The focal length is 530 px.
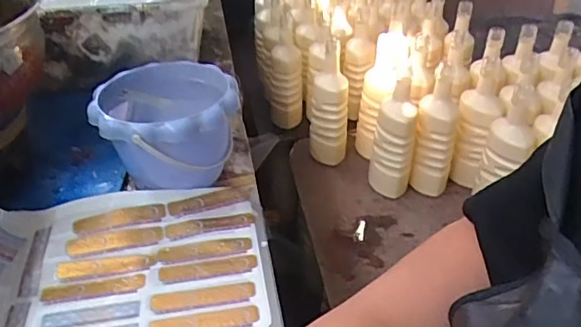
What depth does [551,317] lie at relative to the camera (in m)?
0.22

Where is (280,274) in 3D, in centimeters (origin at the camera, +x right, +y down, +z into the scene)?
(-2.1, 22.9, 108.3)

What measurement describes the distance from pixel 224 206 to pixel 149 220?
0.08m

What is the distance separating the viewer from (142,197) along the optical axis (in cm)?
56.7

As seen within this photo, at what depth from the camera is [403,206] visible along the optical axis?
39.55 inches

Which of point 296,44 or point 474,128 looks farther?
point 296,44

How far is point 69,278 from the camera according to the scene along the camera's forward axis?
0.50 metres

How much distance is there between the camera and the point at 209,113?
519mm

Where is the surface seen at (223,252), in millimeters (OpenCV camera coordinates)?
(-67, 88, 524)

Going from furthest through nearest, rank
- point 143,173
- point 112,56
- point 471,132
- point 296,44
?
point 296,44 → point 471,132 → point 112,56 → point 143,173

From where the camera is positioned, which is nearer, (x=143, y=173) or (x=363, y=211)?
(x=143, y=173)

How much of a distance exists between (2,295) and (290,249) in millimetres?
667

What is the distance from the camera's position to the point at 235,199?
0.58 m

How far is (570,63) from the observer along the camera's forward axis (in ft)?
3.22

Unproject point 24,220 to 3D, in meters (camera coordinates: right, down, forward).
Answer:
(-0.277, 0.060, 0.550)

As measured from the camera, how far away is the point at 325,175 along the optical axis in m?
1.10

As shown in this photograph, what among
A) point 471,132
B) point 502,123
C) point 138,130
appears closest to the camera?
point 138,130

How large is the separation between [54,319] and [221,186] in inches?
8.53

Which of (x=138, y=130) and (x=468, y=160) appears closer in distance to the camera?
(x=138, y=130)

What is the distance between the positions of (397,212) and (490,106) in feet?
0.83

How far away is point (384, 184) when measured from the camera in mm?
1039

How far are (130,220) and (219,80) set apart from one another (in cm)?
18.0

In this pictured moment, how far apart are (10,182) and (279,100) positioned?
0.74 m
